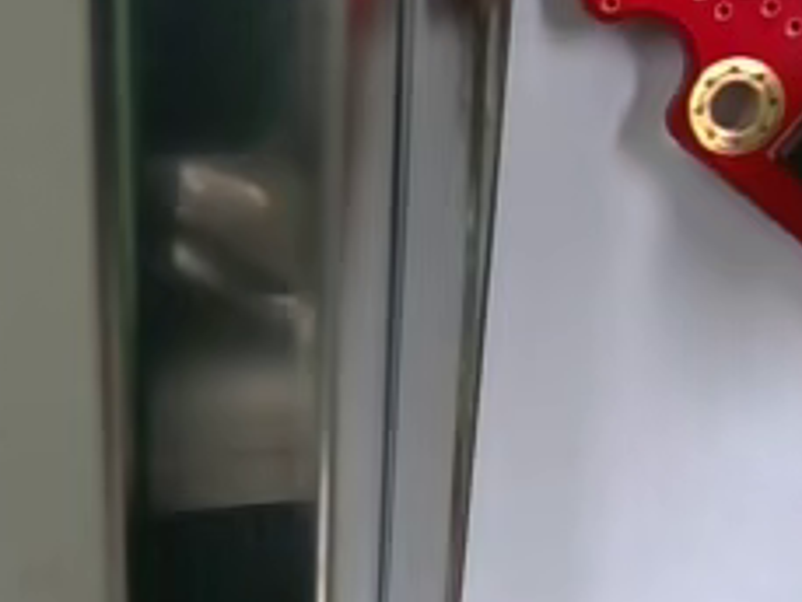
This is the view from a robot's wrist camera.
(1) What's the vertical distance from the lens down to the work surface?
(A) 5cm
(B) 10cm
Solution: B
